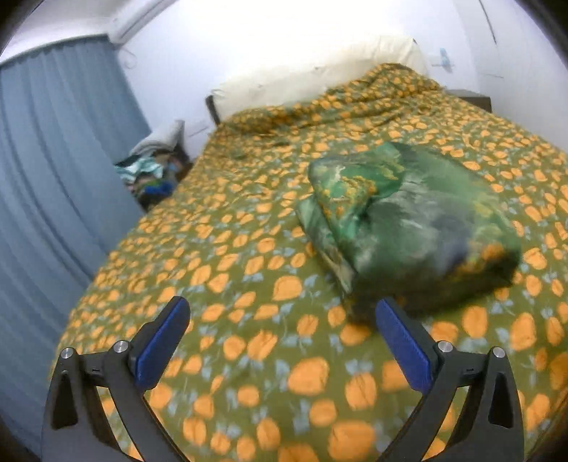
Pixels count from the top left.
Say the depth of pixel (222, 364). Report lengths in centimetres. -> Around 26.6 centimetres.
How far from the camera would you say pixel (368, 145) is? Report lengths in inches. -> Around 26.8 inches.
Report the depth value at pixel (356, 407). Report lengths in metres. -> Around 0.168 metres.
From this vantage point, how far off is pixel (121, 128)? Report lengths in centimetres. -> Around 147.0 centimetres.
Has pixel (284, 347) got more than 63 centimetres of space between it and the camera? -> No.
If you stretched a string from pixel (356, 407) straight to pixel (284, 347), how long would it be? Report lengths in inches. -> Around 4.9 inches.
